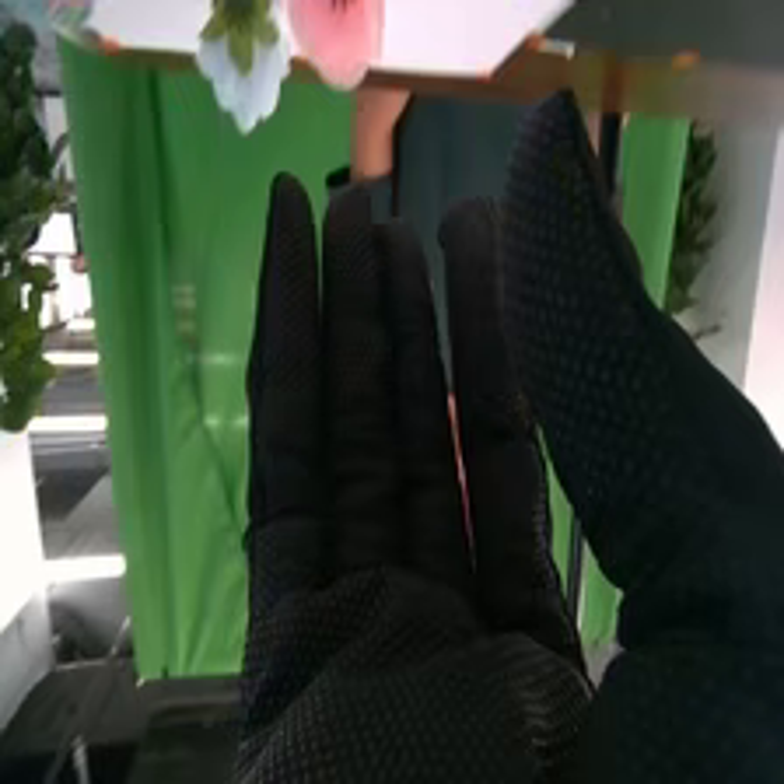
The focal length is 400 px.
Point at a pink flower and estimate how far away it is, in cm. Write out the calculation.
Location: (341, 40)
Opposite edges: (299, 43), (379, 43)
Size in the image = 379 - 299 = 80 px
Actual size ≈ 3.8 cm
Depth = focal length · actual size / size in the image = 400 · 3.8 / 80 = 19.0 cm
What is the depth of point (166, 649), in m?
1.38
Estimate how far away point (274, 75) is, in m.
0.22
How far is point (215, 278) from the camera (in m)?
1.23
